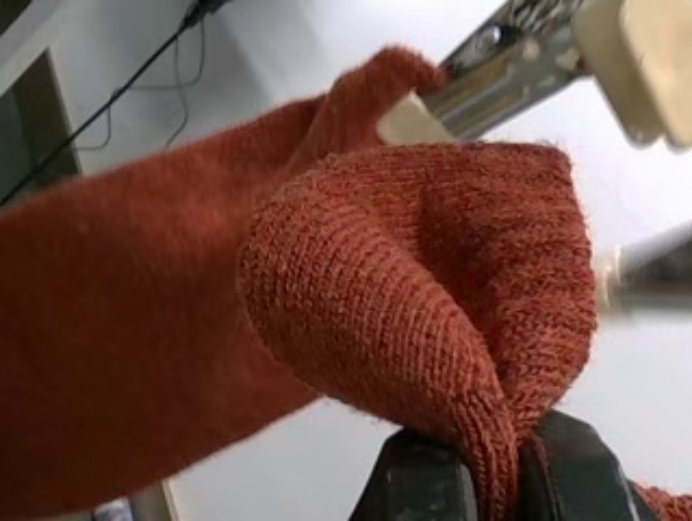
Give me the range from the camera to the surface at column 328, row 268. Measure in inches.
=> I'd say 3.8 inches.
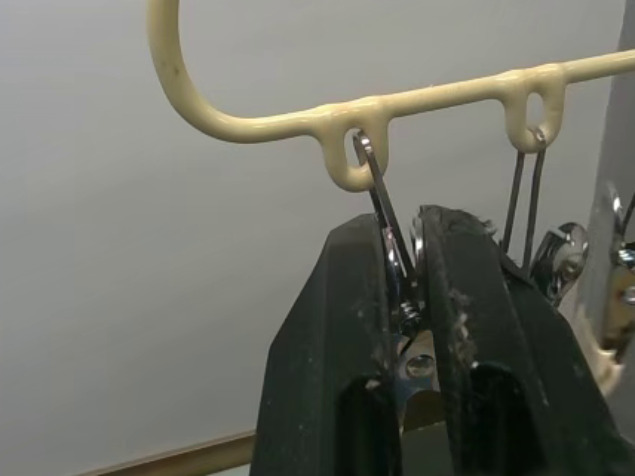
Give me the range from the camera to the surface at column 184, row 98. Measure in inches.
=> I'd say 4.1 inches.
